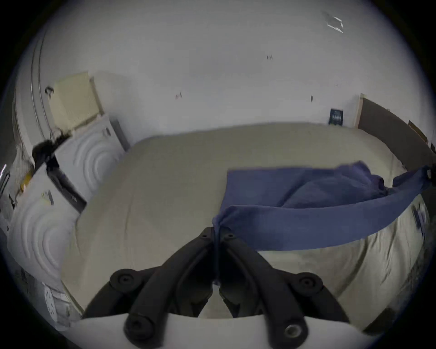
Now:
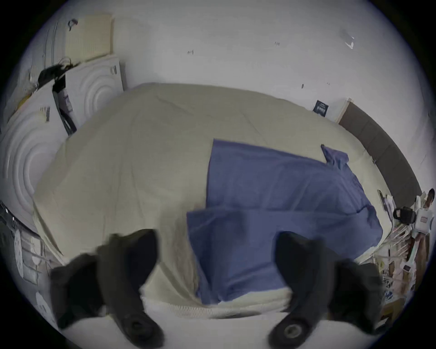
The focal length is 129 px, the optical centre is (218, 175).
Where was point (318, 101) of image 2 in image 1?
[332, 110]
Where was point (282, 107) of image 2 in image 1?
[299, 140]
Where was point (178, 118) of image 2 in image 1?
[173, 214]
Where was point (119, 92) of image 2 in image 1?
[120, 153]
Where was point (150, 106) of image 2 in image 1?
[143, 189]
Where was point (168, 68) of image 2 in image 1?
[160, 118]
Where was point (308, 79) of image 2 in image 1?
[315, 88]
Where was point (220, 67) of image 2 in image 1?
[216, 104]
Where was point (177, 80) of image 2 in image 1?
[174, 129]
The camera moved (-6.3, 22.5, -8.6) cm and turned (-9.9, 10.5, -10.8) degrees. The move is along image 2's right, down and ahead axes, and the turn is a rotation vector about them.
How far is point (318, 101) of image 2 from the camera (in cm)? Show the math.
In image 1: (332, 110)
Lens distortion: too large to triangulate
Depth by eye ~ 87.5 cm
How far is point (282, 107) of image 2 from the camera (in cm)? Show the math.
In image 1: (299, 140)
Lens distortion: too large to triangulate
Depth by eye ~ 68.6 cm
